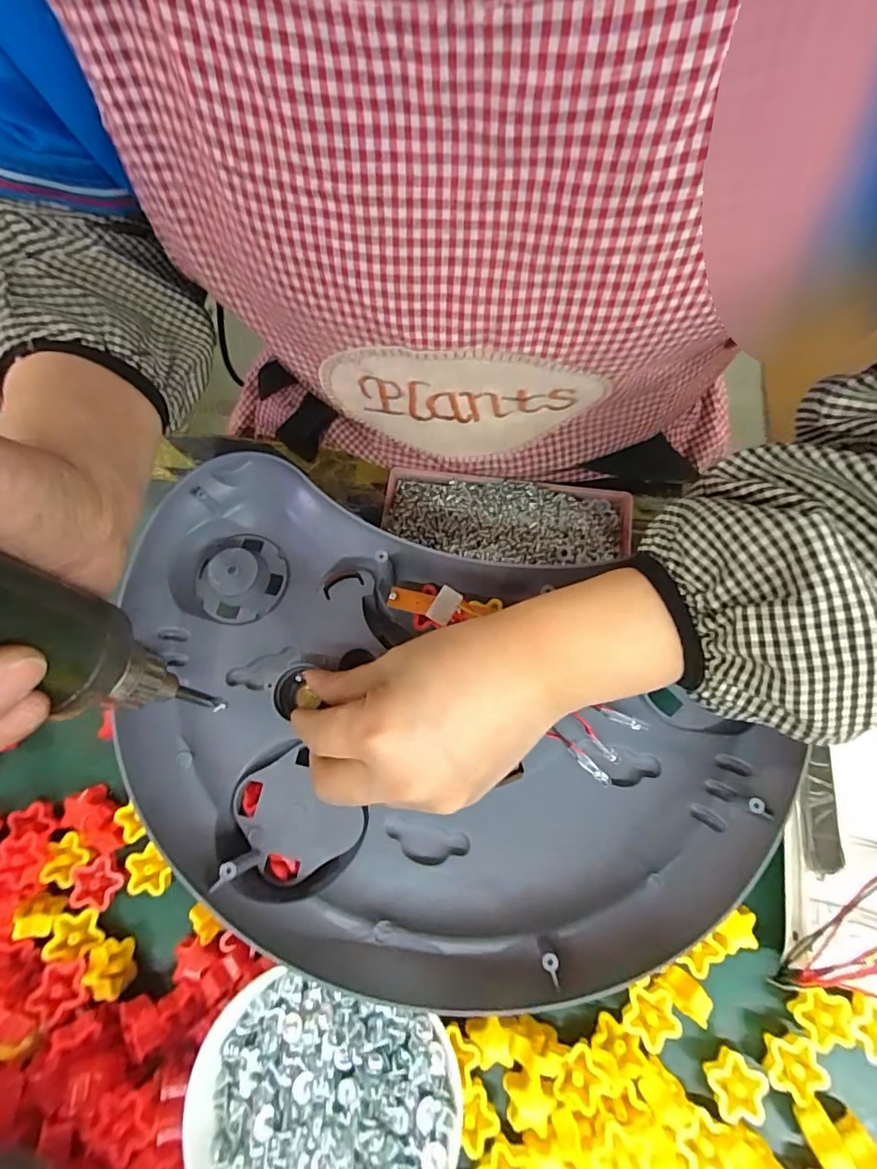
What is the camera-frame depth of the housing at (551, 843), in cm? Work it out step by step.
Edge pixels: (120, 599), (779, 848)
Physical size parallel to the image plane ≈ 35.3 cm
Apparent size = √((779 − 120)² + (848 − 599)²) = 704 px
Focal length ≈ 510 px
Depth = focal length × physical size ÷ apparent size = 510 × 35.3 ÷ 704 = 25.6 cm
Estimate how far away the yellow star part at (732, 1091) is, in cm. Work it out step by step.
Edge pixels: (724, 1046), (755, 1127)
Physical size parallel to the image plane ≈ 4.2 cm
Apparent size = √((755 − 724)² + (1127 − 1046)²) = 87 px
Depth = focal length × physical size ÷ apparent size = 510 × 4.2 ÷ 87 = 24.6 cm
